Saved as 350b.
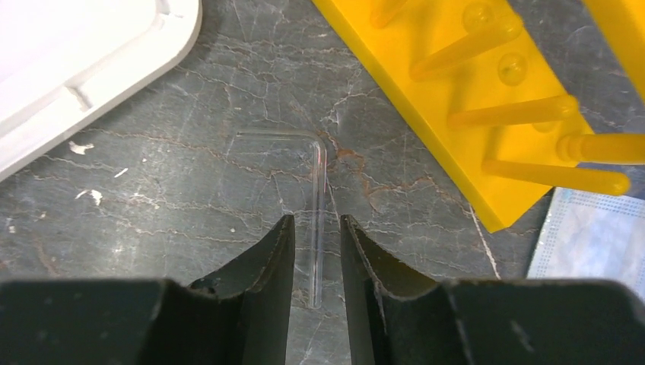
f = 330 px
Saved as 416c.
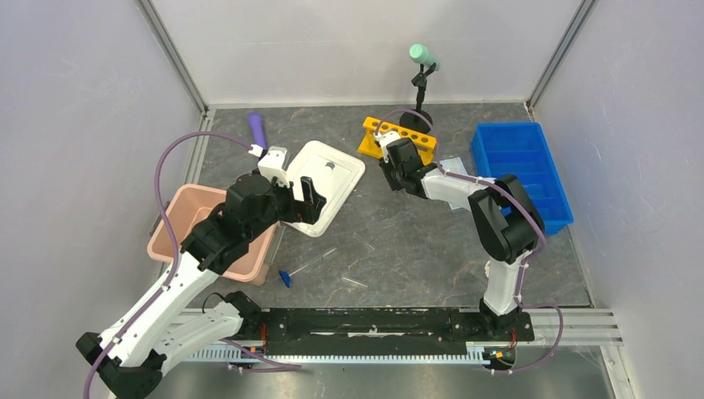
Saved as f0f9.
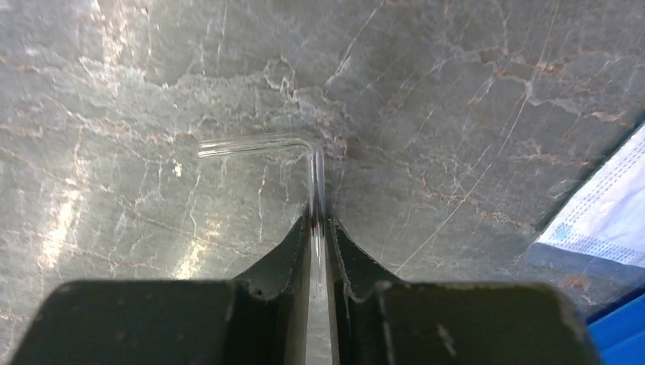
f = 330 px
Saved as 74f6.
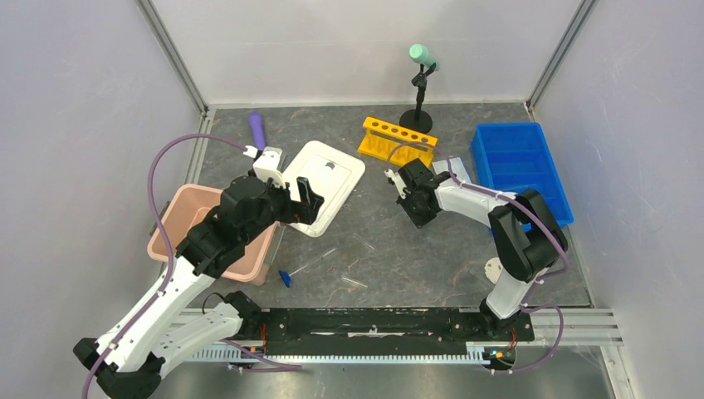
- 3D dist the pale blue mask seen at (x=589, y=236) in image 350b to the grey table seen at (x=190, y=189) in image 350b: 23.8 cm
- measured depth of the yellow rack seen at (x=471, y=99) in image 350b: 17.0 cm
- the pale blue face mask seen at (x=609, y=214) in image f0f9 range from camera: 15.9 cm
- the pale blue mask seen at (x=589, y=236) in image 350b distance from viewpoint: 20.2 cm
